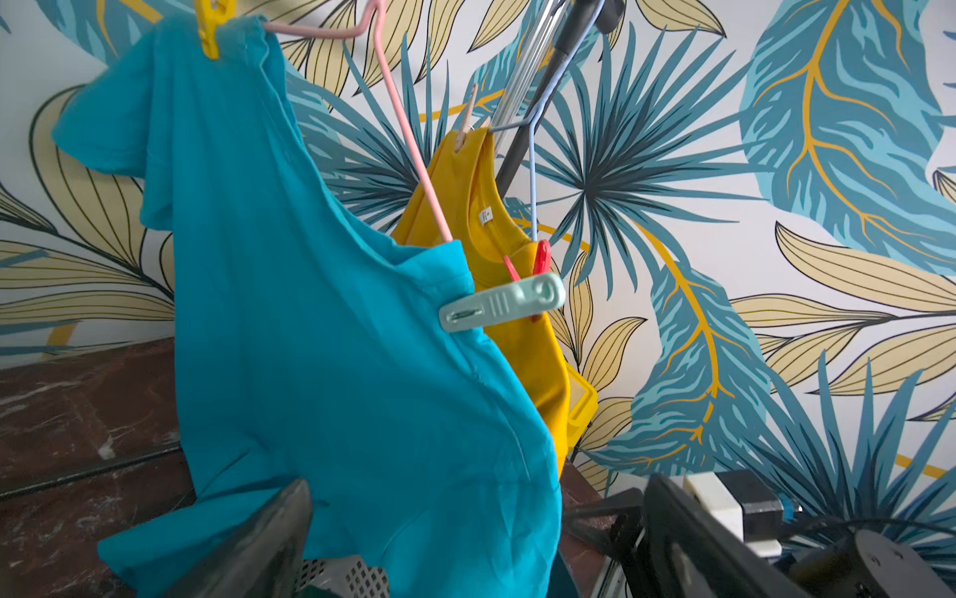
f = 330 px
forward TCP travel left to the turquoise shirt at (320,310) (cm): 15
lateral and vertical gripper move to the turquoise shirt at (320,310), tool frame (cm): 11 left / 3 down
